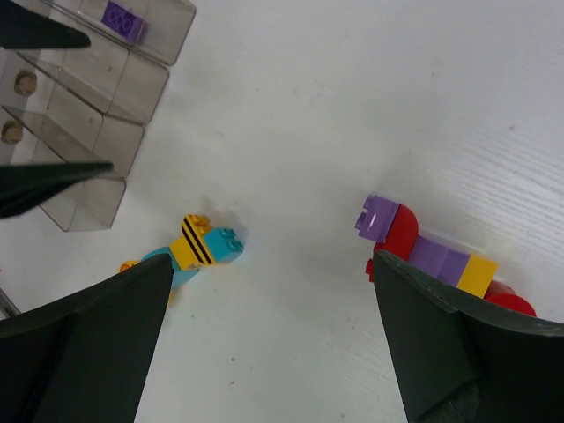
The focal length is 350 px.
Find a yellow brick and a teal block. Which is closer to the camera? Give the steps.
Yellow brick: at (480, 269), depth ~ 24.2 cm
Teal block: at (222, 241), depth ~ 35.5 cm
Comparison: 24.2 < 35.5
Closer: yellow brick
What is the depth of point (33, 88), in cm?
51.4
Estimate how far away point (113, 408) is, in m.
0.098
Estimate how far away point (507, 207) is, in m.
0.269
